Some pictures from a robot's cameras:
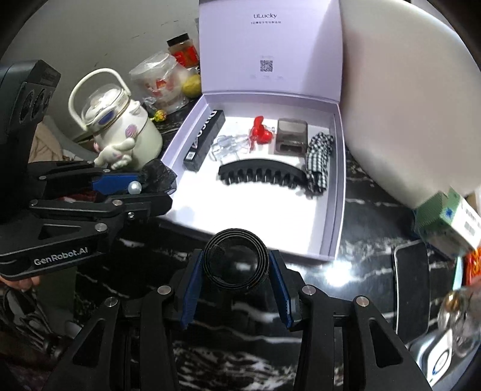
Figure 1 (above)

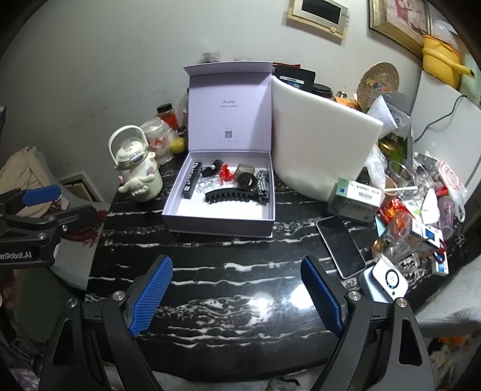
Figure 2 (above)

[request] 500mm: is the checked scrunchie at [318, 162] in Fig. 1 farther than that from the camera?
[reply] no
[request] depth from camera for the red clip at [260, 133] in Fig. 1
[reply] 248mm
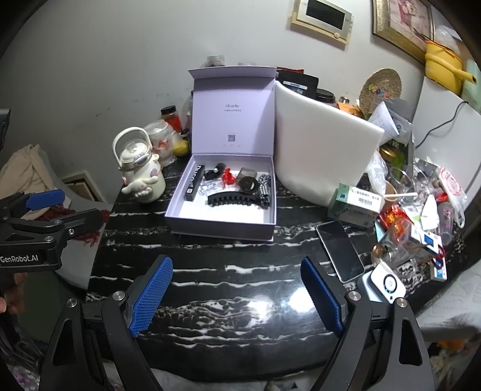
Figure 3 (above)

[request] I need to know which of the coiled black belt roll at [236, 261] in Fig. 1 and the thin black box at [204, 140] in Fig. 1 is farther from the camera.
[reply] the thin black box
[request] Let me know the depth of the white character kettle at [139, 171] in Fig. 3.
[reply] 377mm
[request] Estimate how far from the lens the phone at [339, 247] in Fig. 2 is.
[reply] 344mm
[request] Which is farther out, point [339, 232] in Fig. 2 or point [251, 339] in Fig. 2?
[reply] point [339, 232] in Fig. 2
